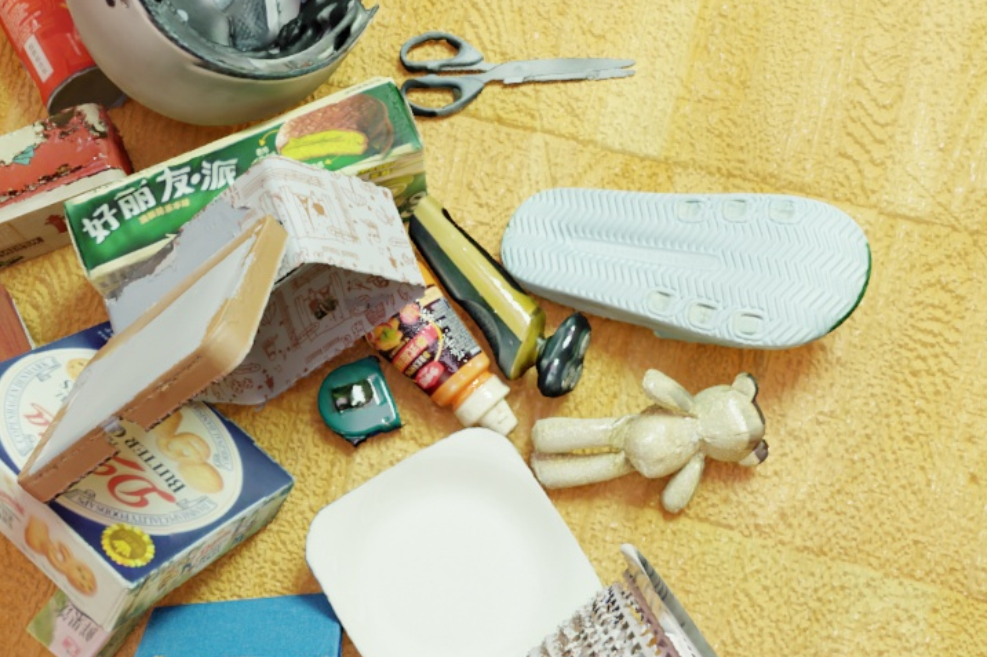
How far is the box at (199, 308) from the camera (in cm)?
76.7
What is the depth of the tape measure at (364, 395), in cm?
88.5
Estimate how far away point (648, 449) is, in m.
0.81
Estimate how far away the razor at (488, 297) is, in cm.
86.3
